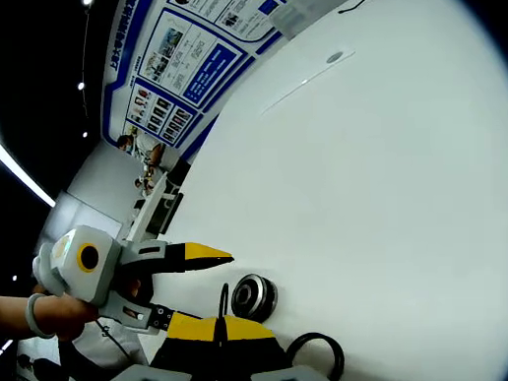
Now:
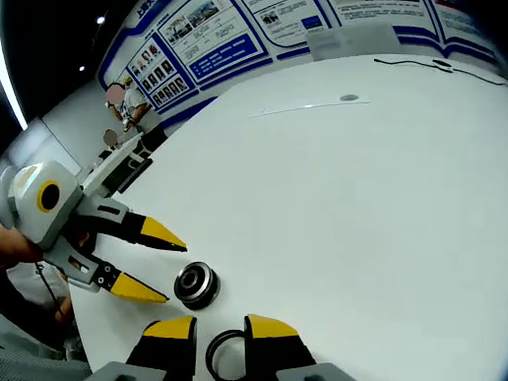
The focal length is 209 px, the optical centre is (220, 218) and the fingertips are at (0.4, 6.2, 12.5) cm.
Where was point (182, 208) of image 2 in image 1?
[223, 226]
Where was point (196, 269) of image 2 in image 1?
[248, 283]
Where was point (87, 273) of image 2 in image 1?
[142, 319]
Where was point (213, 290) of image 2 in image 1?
[270, 299]
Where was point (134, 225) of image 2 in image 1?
[177, 255]
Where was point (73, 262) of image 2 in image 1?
[128, 312]
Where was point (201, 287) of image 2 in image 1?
[257, 298]
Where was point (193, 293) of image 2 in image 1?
[251, 308]
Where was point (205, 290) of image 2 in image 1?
[262, 301]
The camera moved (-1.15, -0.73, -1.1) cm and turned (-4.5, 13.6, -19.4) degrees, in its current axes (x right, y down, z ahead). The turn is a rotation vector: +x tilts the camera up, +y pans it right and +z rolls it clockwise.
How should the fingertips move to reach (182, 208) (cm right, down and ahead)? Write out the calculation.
Same point in image 1: (223, 226)
Lens distortion: too large to triangulate
Depth by eye ~ 32.1 cm
Right of the camera = (x - centre x) * depth / focal length = (182 - 220) * 32.1 / 209 = -5.8 cm
Down from the camera = (y - centre y) * depth / focal length = (208 - 218) * 32.1 / 209 = -1.5 cm
Offset = (right, down, depth) - fingertips = (-5.8, -1.5, 32.1) - (0.4, 6.2, 12.5) = (-6.2, -7.7, 19.6) cm
Between the fingers? no
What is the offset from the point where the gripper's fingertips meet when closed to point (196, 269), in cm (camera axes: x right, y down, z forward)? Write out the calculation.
Same point in image 1: (248, 283)
Lens distortion: too large to triangulate
Depth by eye ~ 18.7 cm
Right of the camera = (x - centre x) * depth / focal length = (196 - 220) * 18.7 / 209 = -2.1 cm
Down from the camera = (y - centre y) * depth / focal length = (269 - 218) * 18.7 / 209 = 4.6 cm
Offset = (right, down, depth) - fingertips = (-2.1, 4.6, 18.7) - (0.4, 6.2, 12.5) = (-2.5, -1.6, 6.2) cm
Between the fingers? no
